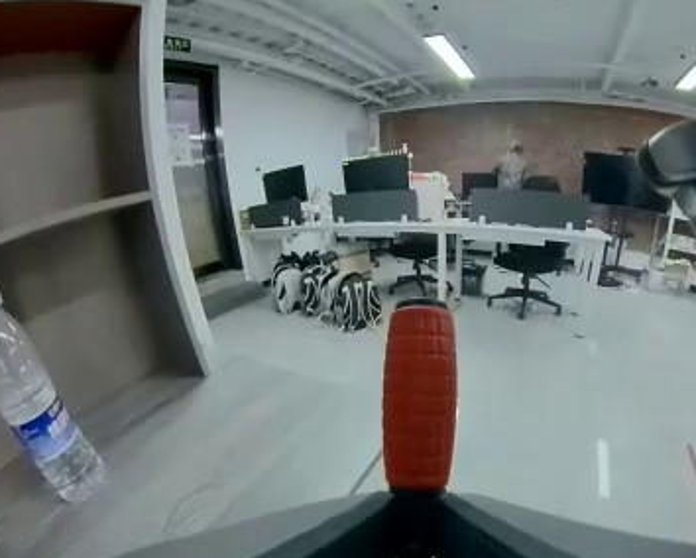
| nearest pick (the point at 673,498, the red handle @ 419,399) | the red handle @ 419,399 |
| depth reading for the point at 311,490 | 0.23 meters |
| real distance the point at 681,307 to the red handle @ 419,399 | 4.28 meters |
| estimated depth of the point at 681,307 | 2.13 meters |
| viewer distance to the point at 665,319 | 1.89 meters |
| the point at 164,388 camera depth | 0.43 meters |
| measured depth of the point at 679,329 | 1.68 meters |
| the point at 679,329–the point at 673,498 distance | 2.22 meters |
